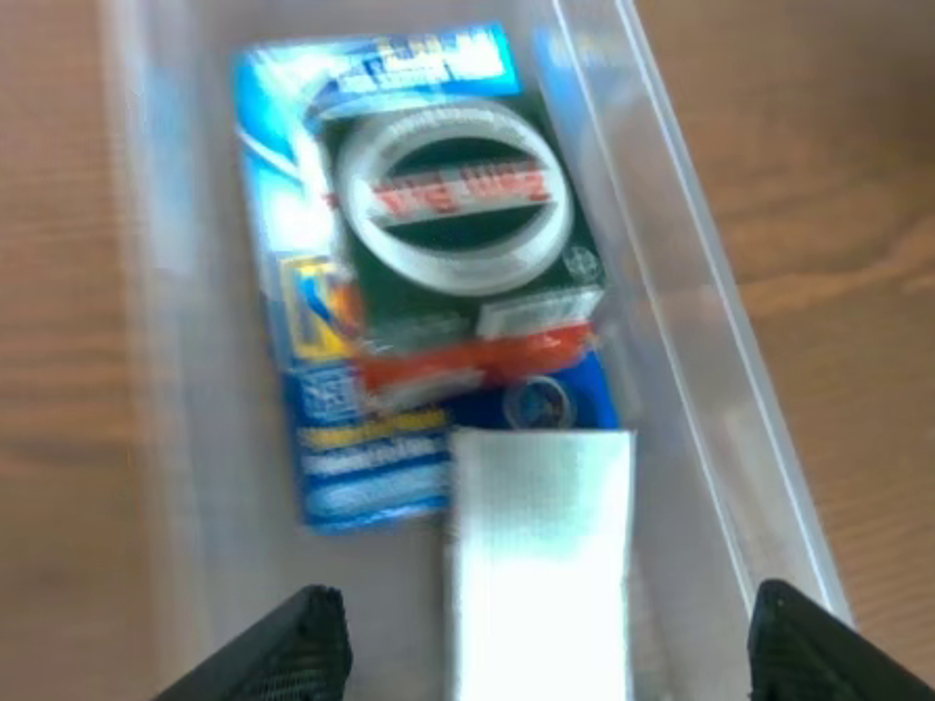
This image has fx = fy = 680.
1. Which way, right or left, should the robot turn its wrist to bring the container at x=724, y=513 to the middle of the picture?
right
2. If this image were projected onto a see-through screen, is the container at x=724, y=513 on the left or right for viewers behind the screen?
left
